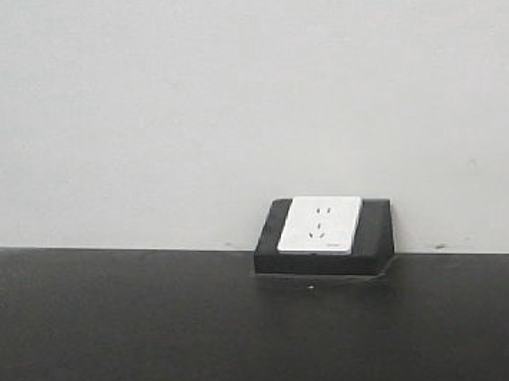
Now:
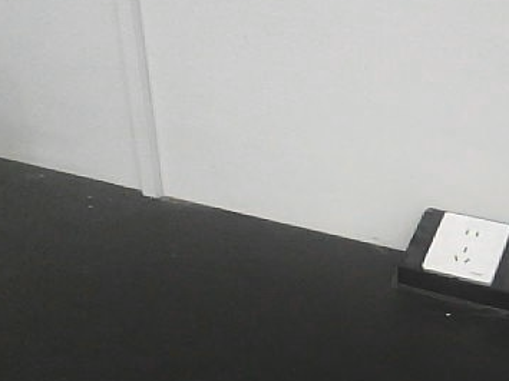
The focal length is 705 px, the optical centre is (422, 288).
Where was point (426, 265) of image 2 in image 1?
[282, 247]
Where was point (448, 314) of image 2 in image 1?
[311, 287]
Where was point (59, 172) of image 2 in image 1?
out of view
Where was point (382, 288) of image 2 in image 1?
[239, 278]
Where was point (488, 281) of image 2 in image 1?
[346, 250]
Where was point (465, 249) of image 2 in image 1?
[319, 226]
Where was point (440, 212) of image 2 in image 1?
[289, 199]
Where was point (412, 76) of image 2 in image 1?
[236, 68]
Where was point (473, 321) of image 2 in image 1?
[338, 287]
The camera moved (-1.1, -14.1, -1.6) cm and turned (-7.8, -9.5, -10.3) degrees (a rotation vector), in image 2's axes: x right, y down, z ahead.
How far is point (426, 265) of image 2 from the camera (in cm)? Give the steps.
Match in image 1: (282, 247)
Lens distortion: small
Without the rotation = (282, 247) rotated by (7.8, 9.5, 10.3) degrees = (417, 137)
Parallax in y = 137 - 265 = -128 px
Pixels from centre = 137 - 288 = -151 px
Depth = (focal length * move down - pixels from centre * move ahead) / parallax = (705 * (-14.1) - (-151) * (-1.6)) / (-128) = (-9940.5 - 241.6) / (-128) = -10182.1 / (-128) = 79.5 cm
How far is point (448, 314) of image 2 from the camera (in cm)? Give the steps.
Match in image 1: (311, 287)
Lens distortion: small
Without the rotation = (311, 287) rotated by (7.8, 9.5, 10.3) degrees = (438, 182)
Parallax in y = 182 - 314 = -132 px
Pixels from centre = 182 - 288 = -106 px
Depth = (focal length * move down - pixels from centre * move ahead) / parallax = (705 * (-14.1) - (-106) * (-1.6)) / (-132) = (-9940.5 - 169.6) / (-132) = -10110.1 / (-132) = 76.6 cm
